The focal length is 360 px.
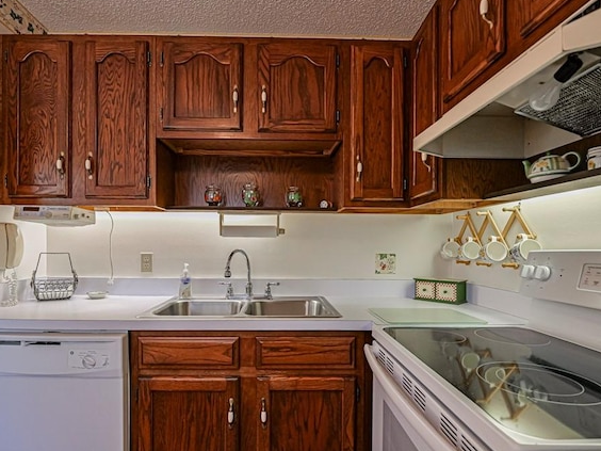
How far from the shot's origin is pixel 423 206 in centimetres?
169

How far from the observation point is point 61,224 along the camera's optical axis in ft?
6.03

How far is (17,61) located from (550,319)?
2.53 m

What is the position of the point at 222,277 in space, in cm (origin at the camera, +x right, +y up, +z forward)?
(-44, -30, 204)

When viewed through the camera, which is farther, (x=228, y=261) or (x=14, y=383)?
(x=228, y=261)

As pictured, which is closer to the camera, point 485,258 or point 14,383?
point 14,383

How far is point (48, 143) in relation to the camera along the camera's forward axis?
5.58 ft

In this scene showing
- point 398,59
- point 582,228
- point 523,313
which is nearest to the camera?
point 582,228

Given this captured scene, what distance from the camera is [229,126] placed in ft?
5.72

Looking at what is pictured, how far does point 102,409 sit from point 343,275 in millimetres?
1315

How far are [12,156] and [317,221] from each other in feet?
5.06

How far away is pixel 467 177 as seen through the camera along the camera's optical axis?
4.93 feet

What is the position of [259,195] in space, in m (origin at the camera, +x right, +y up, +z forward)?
(-0.23, 0.16, 2.02)

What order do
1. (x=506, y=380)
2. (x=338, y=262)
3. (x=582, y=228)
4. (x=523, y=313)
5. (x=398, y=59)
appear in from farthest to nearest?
(x=338, y=262)
(x=398, y=59)
(x=523, y=313)
(x=582, y=228)
(x=506, y=380)

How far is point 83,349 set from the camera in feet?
4.56

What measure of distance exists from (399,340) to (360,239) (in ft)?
3.11

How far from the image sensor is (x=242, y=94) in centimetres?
175

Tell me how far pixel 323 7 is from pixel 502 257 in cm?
145

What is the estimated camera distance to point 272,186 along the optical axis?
2.08 meters

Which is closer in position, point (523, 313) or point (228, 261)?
point (523, 313)

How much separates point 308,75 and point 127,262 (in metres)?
1.40

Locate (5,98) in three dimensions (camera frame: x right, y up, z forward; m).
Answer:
(-1.39, 0.60, 1.69)

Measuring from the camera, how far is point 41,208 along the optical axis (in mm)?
1699
